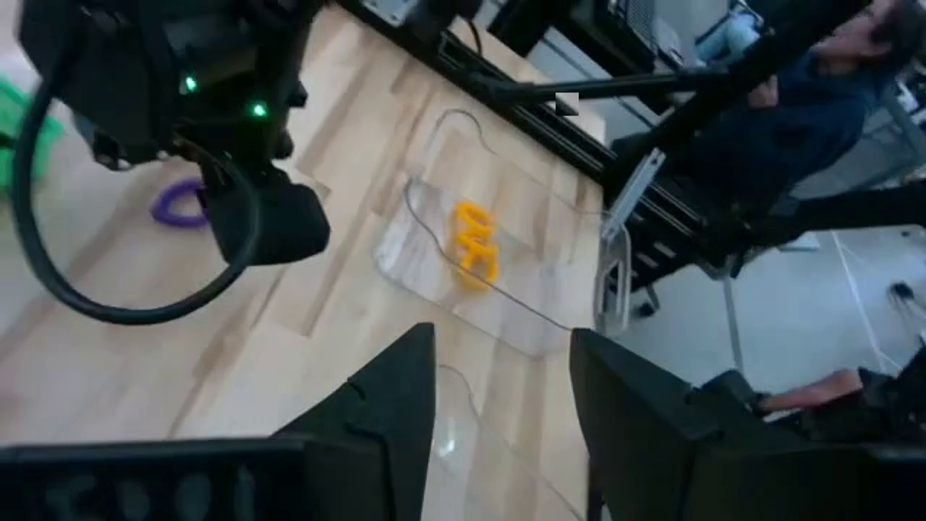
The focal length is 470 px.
the orange spring keychain @ 473,251_width = 5.3 centimetres.
the purple keychain @ 184,188-the orange spring keychain @ 473,251 closer to camera = The purple keychain.
